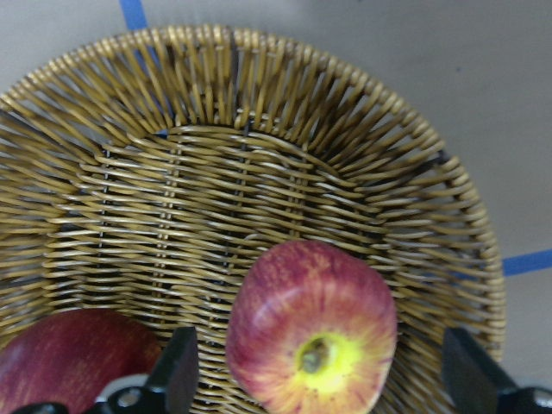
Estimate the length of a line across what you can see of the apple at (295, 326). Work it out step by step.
Real size ~ 6.9 cm
Edge pixels: (228, 326), (397, 326)
Size in the image = 397 - 228 = 169 px
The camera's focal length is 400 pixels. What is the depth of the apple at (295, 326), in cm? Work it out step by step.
Depth = focal length * real size / size in the image = 400 * 6.9 / 169 = 16.3 cm
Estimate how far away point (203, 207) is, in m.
0.211
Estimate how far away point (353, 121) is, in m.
0.175
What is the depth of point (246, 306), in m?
0.163
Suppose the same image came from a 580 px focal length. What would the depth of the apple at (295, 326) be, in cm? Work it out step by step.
Depth = focal length * real size / size in the image = 580 * 6.9 / 169 = 23.7 cm
